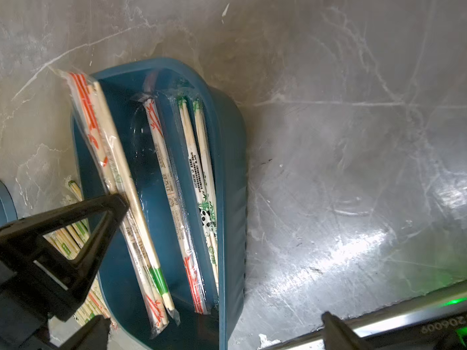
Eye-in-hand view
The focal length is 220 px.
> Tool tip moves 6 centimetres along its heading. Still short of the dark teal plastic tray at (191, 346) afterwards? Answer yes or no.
Yes.
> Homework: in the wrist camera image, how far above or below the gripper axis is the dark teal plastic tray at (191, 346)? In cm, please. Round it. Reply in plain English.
Estimate: 14 centimetres down.
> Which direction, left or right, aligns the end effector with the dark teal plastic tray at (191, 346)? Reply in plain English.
My answer: left.
